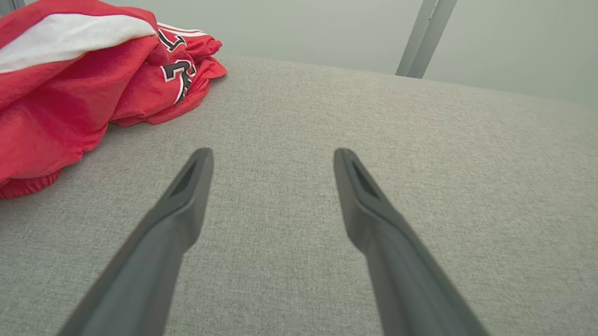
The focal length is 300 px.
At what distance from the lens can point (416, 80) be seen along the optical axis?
19.34 inches

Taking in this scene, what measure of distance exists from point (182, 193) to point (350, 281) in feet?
0.530

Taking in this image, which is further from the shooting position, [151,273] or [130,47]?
[130,47]

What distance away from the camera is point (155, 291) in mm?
64

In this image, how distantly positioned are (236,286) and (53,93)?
19.1cm

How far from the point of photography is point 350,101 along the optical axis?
0.379 metres

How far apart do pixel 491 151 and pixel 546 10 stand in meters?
0.610

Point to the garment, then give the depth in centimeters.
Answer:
(30, 101), 18.8 centimeters

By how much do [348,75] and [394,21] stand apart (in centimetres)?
35.5

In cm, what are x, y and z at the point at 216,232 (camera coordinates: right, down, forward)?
(-5.9, 4.7, 21.7)

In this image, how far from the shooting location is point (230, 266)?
0.204 m

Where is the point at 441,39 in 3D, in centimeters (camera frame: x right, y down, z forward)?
(34.5, -31.3, 75.2)

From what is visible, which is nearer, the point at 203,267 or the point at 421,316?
the point at 421,316

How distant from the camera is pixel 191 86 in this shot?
32.8 centimetres

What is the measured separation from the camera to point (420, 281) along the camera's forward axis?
2.69 inches

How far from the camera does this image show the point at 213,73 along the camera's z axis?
35.7 centimetres

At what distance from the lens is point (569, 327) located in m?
0.222

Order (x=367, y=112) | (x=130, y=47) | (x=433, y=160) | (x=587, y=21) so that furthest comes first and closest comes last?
(x=587, y=21) → (x=367, y=112) → (x=433, y=160) → (x=130, y=47)
